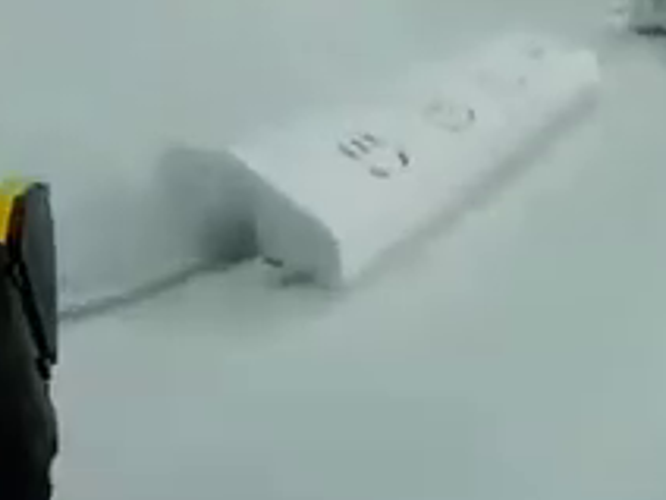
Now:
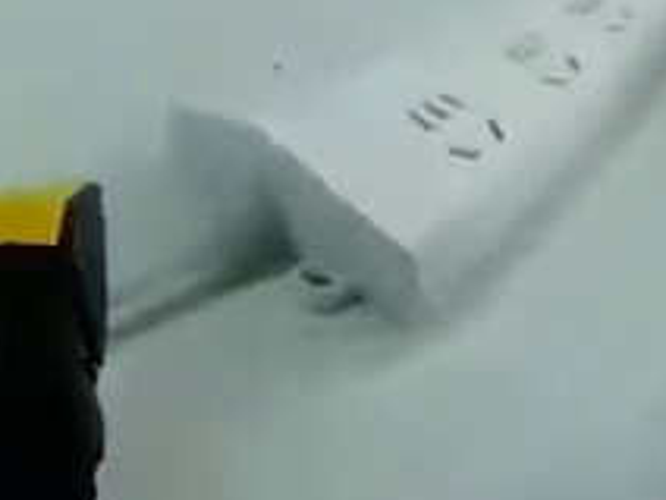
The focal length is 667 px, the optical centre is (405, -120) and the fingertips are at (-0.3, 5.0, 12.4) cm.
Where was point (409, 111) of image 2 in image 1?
[340, 145]
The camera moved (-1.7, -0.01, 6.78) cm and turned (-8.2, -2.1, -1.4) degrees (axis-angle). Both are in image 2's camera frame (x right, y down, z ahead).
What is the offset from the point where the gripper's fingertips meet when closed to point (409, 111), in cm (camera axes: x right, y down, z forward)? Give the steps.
Same point in image 1: (340, 145)
Lens distortion: too large to triangulate
Depth ≈ 16.6 cm
Right of the camera ≈ 0.1 cm
Down from the camera ≈ 6.0 cm
From the fingertips = (right, down, depth) - fingertips = (0.1, 6.0, 16.6) - (-0.3, 5.0, 12.4) = (0.4, 1.0, 4.2) cm
Between the fingers? no
